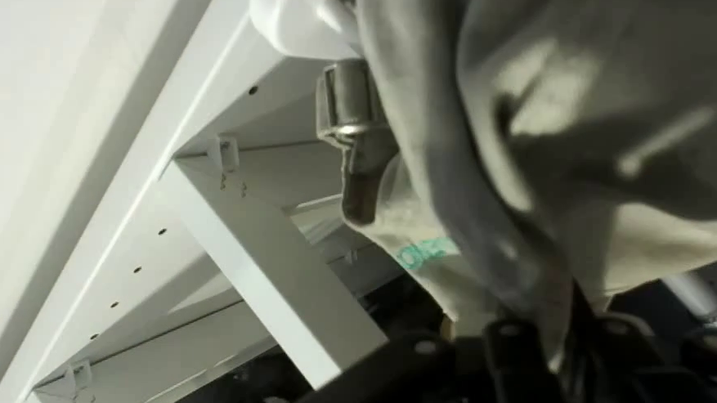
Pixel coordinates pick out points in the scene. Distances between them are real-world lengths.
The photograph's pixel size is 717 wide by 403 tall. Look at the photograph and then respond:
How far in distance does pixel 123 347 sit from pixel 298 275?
0.662ft

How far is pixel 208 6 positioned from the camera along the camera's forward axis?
253 mm

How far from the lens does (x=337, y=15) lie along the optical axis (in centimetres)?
19.8

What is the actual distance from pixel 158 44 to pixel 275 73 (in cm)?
4.7

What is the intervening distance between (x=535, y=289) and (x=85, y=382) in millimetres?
328

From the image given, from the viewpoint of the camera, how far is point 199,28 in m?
0.24

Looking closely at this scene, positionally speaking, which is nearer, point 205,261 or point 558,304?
point 558,304

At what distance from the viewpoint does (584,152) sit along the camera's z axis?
0.14m

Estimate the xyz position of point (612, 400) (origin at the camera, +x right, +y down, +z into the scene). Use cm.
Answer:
(4.6, 3.6, 10.3)

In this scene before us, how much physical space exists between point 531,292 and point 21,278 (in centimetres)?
29.4

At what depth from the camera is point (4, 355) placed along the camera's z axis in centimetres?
38.7

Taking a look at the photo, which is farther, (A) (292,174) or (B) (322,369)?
(A) (292,174)

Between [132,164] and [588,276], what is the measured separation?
0.20m

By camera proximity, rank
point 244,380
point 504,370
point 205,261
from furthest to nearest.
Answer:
point 244,380 > point 205,261 > point 504,370

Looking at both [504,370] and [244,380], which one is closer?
[504,370]

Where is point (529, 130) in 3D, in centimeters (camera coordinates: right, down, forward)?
(4.0, -1.7, 13.8)

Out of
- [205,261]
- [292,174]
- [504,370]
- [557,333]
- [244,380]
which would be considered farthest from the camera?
[244,380]

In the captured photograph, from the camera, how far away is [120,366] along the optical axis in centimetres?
39.6

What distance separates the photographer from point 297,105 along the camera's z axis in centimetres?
30.1

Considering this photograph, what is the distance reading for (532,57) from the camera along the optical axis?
0.13 m

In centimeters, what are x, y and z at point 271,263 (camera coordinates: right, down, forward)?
(-3.6, 2.6, 25.6)

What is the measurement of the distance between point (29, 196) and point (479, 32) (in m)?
0.23

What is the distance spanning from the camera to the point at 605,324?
121mm
